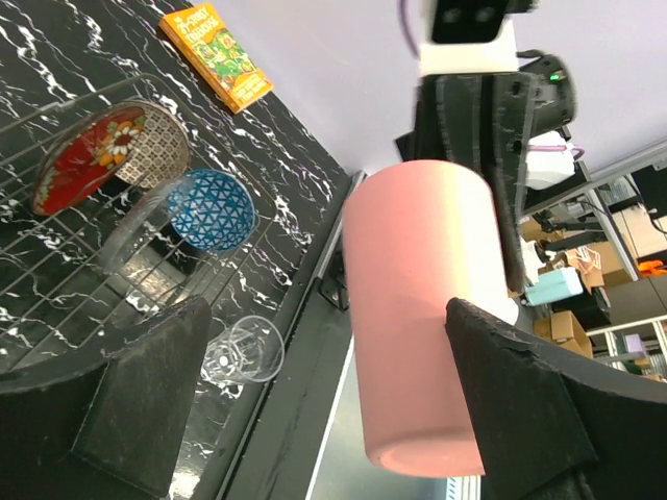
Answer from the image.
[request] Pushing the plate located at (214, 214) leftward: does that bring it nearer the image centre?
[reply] no
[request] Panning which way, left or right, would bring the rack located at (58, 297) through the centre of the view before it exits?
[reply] left
